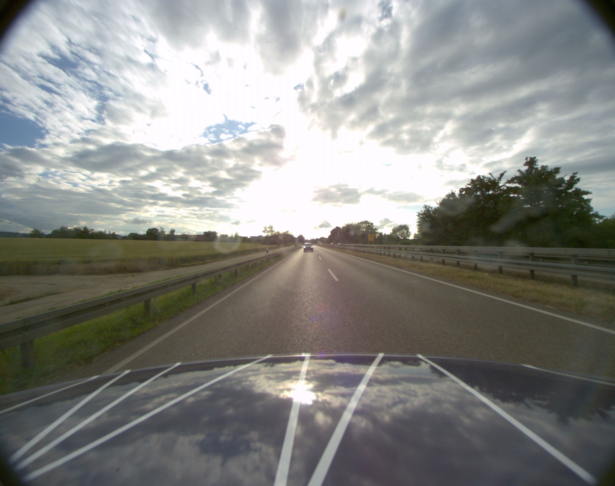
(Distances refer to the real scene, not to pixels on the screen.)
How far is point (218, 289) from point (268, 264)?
915 cm

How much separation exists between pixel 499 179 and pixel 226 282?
106 ft

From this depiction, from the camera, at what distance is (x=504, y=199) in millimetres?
21394

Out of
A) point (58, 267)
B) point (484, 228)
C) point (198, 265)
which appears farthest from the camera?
point (484, 228)

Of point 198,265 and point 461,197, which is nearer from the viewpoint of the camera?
point 198,265

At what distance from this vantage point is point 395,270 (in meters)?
11.7

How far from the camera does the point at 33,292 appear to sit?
1093 cm

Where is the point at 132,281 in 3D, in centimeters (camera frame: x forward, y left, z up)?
(1421, 1158, -235)

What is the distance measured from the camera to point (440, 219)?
31.7 meters

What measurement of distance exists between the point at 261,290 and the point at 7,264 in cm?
2153

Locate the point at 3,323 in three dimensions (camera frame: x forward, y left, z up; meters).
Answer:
(6.98, 9.86, -2.53)

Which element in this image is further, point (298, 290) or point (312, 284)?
point (312, 284)

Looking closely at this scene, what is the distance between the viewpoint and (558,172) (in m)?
19.3

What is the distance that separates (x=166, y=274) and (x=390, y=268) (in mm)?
16747

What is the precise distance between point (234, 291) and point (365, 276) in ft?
19.3

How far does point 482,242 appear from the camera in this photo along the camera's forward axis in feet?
82.9

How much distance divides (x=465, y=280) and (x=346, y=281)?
455 centimetres

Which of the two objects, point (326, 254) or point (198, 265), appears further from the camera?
point (326, 254)

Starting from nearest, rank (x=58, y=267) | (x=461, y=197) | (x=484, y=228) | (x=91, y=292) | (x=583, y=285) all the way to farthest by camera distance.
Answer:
(x=583, y=285)
(x=91, y=292)
(x=58, y=267)
(x=484, y=228)
(x=461, y=197)

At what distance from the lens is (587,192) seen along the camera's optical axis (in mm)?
18215

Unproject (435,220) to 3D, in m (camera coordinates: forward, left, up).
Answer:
(35.55, -20.87, 4.15)

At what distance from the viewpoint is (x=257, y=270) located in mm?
13519

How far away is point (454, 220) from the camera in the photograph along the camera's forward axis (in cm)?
3081
